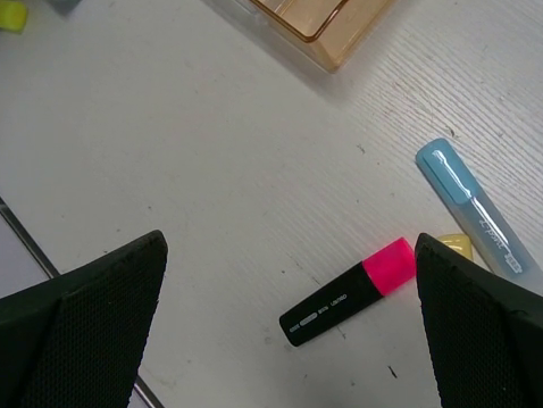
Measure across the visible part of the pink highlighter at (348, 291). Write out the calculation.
Actual span ≈ 2.7 cm
Edge pixels: (339, 276), (360, 310)
Span in the image = √((360 - 339)² + (310 - 276)²) = 40 px
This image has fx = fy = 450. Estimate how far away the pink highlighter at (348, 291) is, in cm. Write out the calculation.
Distance = focal length · actual span / span in the image = 450 · 2.7 / 40 = 30.4 cm
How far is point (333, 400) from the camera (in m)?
0.30
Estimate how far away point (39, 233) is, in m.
0.39
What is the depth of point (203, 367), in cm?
33.3
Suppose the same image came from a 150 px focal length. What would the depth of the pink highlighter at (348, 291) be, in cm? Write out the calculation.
Distance = focal length · actual span / span in the image = 150 · 2.7 / 40 = 10.1 cm
